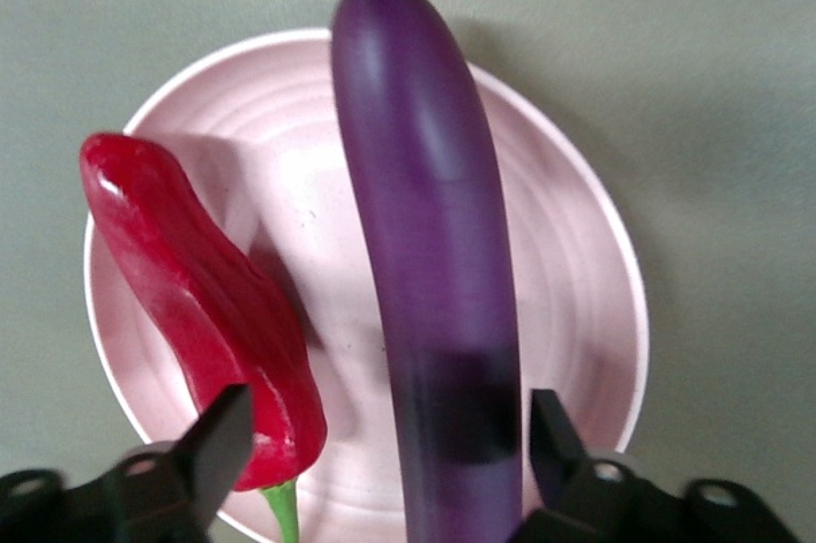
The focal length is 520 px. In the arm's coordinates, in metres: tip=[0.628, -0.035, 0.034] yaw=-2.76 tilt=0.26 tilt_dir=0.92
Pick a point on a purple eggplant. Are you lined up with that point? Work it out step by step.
Purple eggplant: pixel (426, 260)
Spot straight below the gripper: (419, 365)
Gap right in the image ≈ 0.017 m
Gap up in the image ≈ 0.061 m
Image right, in the arm's axes = (cos(yaw), sin(yaw)) = (cos(-2.76), sin(-2.76)) = (-0.928, -0.372)
Image up, in the arm's axes = (-sin(yaw), cos(yaw)) = (0.372, -0.928)
Move = gap right · image right + gap up · image up = 0.017 · (-0.928, -0.372) + 0.061 · (0.372, -0.928) = (0.007, -0.063) m
Target = tip + move = (0.628, -0.035) + (0.007, -0.063) = (0.635, -0.098) m
Length of the move = √(0.007² + (-0.063)²) = 0.063 m
Lined up (within 0.02 m)? 0.063 ≥ 0.02, so no
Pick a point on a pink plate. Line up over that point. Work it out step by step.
Pink plate: pixel (576, 260)
Spot straight below the gripper: (419, 365)
Gap right in the image ≈ 0.055 m
Gap up in the image ≈ 0.050 m
Image right, in the arm's axes = (cos(yaw), sin(yaw)) = (cos(-2.76), sin(-2.76)) = (-0.928, -0.372)
Image up, in the arm's axes = (-sin(yaw), cos(yaw)) = (0.372, -0.928)
Move = gap right · image right + gap up · image up = 0.055 · (-0.928, -0.372) + 0.050 · (0.372, -0.928) = (-0.032, -0.067) m
Target = tip + move = (0.628, -0.035) + (-0.032, -0.067) = (0.596, -0.102) m
Length of the move = √((-0.032)² + (-0.067)²) = 0.074 m
Lined up to begin with (within 0.02 m)? 0.074 ≥ 0.02, so no
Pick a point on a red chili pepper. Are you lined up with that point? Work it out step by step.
Red chili pepper: pixel (211, 302)
Spot straight below the gripper: (419, 365)
Gap right in the image ≈ -0.057 m
Gap up in the image ≈ 0.038 m
Image right, in the arm's axes = (cos(yaw), sin(yaw)) = (cos(-2.76), sin(-2.76)) = (-0.928, -0.372)
Image up, in the arm's axes = (-sin(yaw), cos(yaw)) = (0.372, -0.928)
Move = gap right · image right + gap up · image up = -0.057 · (-0.928, -0.372) + 0.038 · (0.372, -0.928) = (0.067, -0.014) m
Target = tip + move = (0.628, -0.035) + (0.067, -0.014) = (0.695, -0.049) m
Length of the move = √(0.067² + (-0.014)²) = 0.068 m
Lined up (within 0.02 m)? 0.068 ≥ 0.02, so no
